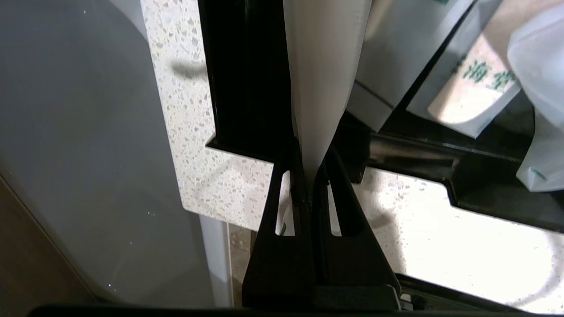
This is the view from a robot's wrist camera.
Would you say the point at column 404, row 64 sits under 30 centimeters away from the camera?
yes

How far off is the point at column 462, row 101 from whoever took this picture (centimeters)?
around 14.1 centimeters

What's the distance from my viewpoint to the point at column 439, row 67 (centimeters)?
around 13.4 centimeters

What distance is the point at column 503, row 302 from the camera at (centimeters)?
around 24.6 centimeters

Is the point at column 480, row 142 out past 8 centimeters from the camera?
yes

